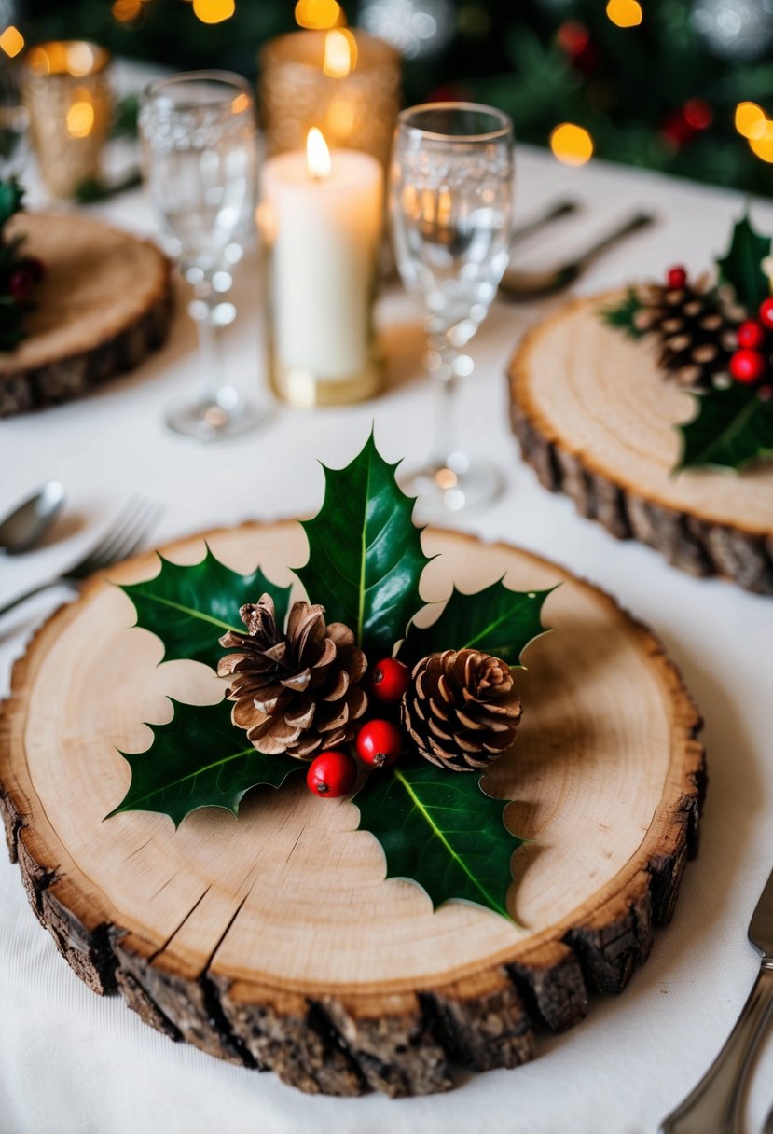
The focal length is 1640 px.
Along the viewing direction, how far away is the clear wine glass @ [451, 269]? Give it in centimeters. 71.6cm.
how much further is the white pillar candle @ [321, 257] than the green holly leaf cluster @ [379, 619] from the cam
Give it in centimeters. 18.4cm.
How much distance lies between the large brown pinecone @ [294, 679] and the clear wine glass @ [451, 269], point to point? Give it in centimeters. 23.5cm.
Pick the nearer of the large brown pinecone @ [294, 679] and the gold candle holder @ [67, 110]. The large brown pinecone.
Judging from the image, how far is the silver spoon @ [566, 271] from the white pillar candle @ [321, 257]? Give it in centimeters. 18.8cm.
